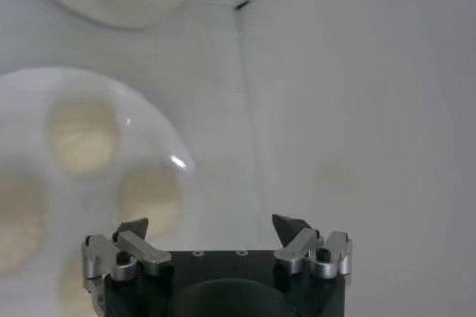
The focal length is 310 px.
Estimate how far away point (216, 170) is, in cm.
47.4
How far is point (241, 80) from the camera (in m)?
0.561
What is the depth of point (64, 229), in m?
0.309
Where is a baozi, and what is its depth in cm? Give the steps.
Pixel: (83, 135)
Endpoints: (81, 97), (88, 174)
Apparent span = sqrt((88 - 81)^2 + (174 - 97)^2) = 77 px
True span ≈ 8.5 cm
Distance = focal length * true span / apparent span = 310 * 8.5 / 77 = 34.2 cm
